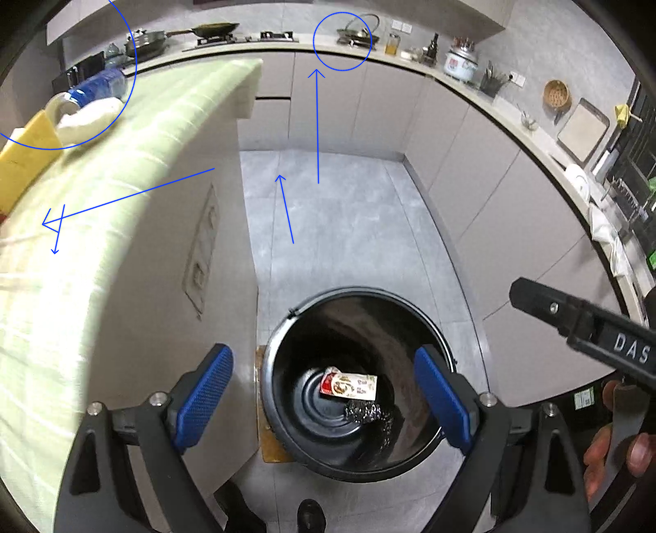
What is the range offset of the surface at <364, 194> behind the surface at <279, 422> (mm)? 1236 mm.
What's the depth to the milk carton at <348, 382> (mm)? The camera is 455 mm from the milk carton at <348, 382>.
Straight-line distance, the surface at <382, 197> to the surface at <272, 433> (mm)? 1429 mm
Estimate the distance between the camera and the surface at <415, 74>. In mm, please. It's about 1088 mm away.
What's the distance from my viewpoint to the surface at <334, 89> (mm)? 1223 mm, roughly.
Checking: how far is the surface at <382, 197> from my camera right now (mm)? 1481 mm, roughly.
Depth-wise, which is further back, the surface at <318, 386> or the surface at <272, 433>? The surface at <318, 386>, by depth.
